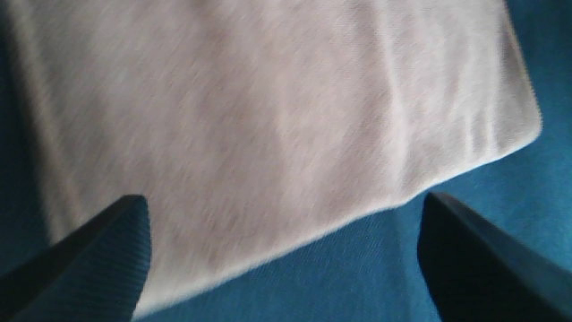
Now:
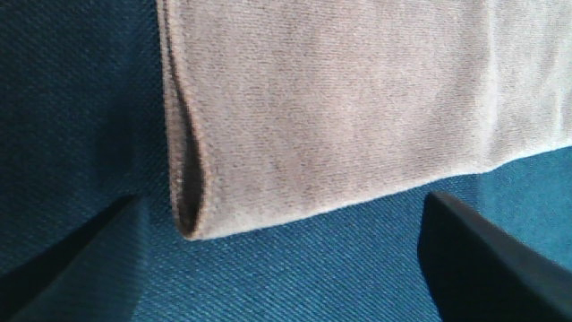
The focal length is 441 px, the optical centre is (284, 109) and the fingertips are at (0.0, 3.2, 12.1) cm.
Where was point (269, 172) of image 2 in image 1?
[168, 242]
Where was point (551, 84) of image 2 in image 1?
[458, 109]
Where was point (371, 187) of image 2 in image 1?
[284, 242]
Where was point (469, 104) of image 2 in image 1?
[377, 141]
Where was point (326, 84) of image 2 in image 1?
[224, 145]
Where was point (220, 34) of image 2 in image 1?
[97, 112]
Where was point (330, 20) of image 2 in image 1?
[221, 82]
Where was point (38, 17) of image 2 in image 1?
out of view
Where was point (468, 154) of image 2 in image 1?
[381, 190]
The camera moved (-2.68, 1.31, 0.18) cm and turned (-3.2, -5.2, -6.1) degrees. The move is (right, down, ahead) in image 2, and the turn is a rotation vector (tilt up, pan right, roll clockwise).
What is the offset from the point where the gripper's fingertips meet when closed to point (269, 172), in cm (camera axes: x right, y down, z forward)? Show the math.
In image 1: (168, 242)
Lens distortion: small
Without the rotation = (168, 242) rotated by (3.2, 5.2, 6.1) degrees = (200, 203)
Disparity in x = 200 - 269 = -69 px
Pixels from centre = 200 - 284 = -84 px
Depth = (focal length * move right - pixels from centre * move ahead) / disparity = (441 * (-2.68) - (-84) * 0.18) / (-69) = (-1181.88 - (-15.12)) / (-69) = -1166.76 / (-69) = 16.9 cm
Right of the camera = (x - centre x) * depth / focal length = (269 - 284) * 16.9 / 441 = -0.6 cm
Down from the camera = (y - centre y) * depth / focal length = (172 - 109) * 16.9 / 441 = 2.4 cm
From the fingertips = (right, down, depth) - fingertips = (-0.6, 2.4, 16.9) - (0.0, 3.2, 12.1) = (-0.6, -0.8, 4.8) cm
Between the fingers? no
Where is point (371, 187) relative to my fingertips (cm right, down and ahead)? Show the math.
In image 1: (284, 242)
Lens distortion: small
Without the rotation = (284, 242) rotated by (3.2, 5.2, 6.1) degrees = (311, 217)
Disparity in x = 311 - 371 = -60 px
Pixels from centre = 311 - 284 = 27 px
Depth = (focal length * move right - pixels from centre * move ahead) / disparity = (441 * (-2.68) - 27 * 0.18) / (-60) = (-1181.88 - 4.86) / (-60) = -1186.74 / (-60) = 19.8 cm
Right of the camera = (x - centre x) * depth / focal length = (371 - 284) * 19.8 / 441 = 3.9 cm
Down from the camera = (y - centre y) * depth / focal length = (187 - 109) * 19.8 / 441 = 3.5 cm
From the fingertips = (right, down, depth) - fingertips = (3.9, 3.5, 19.8) - (0.0, 3.2, 12.1) = (3.9, 0.3, 7.7) cm
Between the fingers? no
